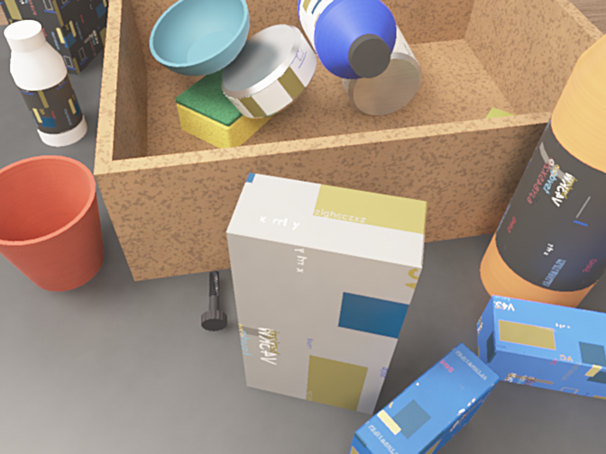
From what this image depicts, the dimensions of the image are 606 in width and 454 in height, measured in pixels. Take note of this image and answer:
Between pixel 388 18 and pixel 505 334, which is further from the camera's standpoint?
pixel 388 18

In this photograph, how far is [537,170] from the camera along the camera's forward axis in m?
0.34

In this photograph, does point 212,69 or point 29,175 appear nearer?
point 29,175

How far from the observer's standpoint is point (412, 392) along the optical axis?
0.983 feet

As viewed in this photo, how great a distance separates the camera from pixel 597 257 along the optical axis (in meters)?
0.35

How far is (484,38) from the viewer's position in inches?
23.96

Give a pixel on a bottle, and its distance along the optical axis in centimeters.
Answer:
(45,85), 47.2 centimeters

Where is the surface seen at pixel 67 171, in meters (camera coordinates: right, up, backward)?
(-0.184, 0.043, -0.408)

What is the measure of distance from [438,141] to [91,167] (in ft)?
1.07

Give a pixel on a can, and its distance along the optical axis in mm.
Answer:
(270, 71), 443 mm

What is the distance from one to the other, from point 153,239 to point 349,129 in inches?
9.68

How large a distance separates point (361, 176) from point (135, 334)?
203mm

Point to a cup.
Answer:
[41,212]

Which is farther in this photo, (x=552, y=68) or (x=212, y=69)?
(x=552, y=68)

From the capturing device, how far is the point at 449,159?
1.260 feet

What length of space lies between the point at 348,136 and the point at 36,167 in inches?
9.50

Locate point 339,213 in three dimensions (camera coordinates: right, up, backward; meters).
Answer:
(0.017, 0.006, -0.248)

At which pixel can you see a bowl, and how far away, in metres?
(200,35), 0.513 metres

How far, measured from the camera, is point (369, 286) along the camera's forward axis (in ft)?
0.82

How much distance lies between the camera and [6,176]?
39.5cm

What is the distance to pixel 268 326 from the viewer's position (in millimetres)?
299
